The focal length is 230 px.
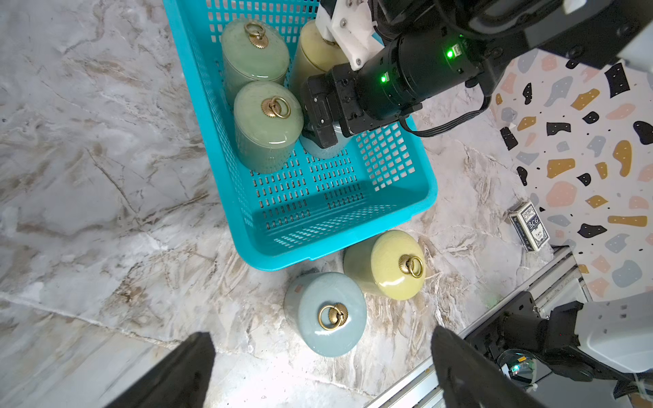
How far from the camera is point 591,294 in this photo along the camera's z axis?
55.3 centimetres

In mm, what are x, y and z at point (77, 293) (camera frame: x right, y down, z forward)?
(-260, 81, 241)

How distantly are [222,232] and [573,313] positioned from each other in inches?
20.10

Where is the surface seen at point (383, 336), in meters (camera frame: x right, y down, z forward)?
(0.092, 0.179, 0.350)

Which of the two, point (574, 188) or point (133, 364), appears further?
point (574, 188)

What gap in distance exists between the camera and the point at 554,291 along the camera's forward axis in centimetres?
51.0

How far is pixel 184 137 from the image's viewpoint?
1.013 feet

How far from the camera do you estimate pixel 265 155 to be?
0.275 m

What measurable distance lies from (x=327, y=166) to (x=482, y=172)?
1.218ft

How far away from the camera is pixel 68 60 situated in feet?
0.921

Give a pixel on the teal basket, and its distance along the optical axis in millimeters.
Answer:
(346, 236), 245 millimeters

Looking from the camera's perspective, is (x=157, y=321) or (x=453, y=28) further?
(x=157, y=321)

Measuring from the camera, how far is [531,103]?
1.811 ft

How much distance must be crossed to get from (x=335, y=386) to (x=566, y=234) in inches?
25.98

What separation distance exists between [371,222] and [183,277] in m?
0.234

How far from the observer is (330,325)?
232 millimetres

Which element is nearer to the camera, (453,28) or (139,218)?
(453,28)

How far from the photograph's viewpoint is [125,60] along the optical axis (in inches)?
11.93
